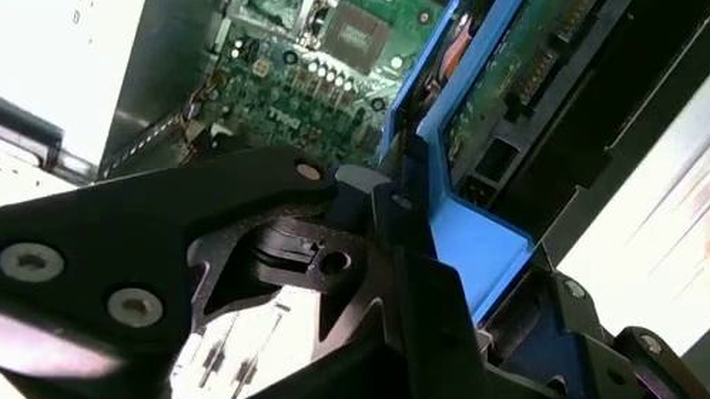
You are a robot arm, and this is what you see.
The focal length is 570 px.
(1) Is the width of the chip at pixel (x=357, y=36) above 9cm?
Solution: nope
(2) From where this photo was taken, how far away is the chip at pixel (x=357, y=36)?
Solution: 41.6cm
